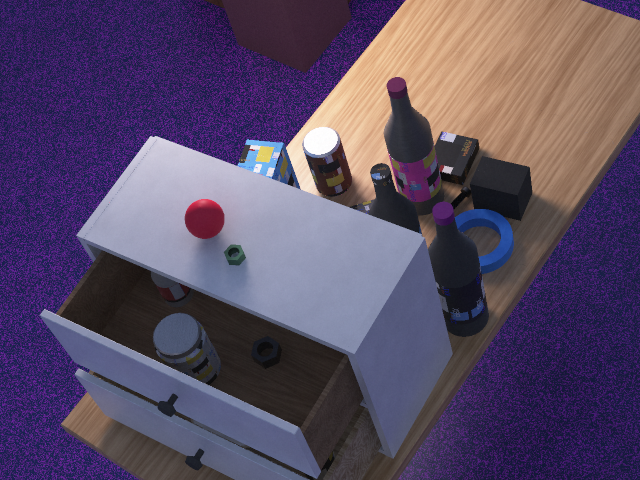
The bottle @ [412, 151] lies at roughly 7 feet from the camera.
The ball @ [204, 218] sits 6 feet from the camera.
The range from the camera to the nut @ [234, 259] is 6 feet.
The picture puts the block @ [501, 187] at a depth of 7 feet.
